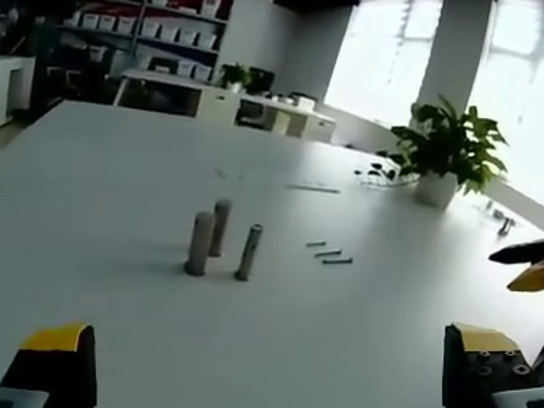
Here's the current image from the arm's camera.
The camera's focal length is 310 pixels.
Q: Which is closer: pixel [482, 245], the potted plant at [448, 152]?
A: pixel [482, 245]
Q: What's the camera depth reading for pixel [140, 6]? Give it in cm.
A: 411.8
Q: How much distance lies between pixel [140, 6] and pixel [467, 251], point to point? Give it in cm.
A: 560.7
Q: From the camera's viewpoint, is pixel [400, 19] closer in than pixel [24, 179]? Reply YES or NO.
A: NO.
Q: What is the distance between pixel [117, 341] and the potted plant at [448, 152], measured point to point? Give it in cm.
A: 97.1
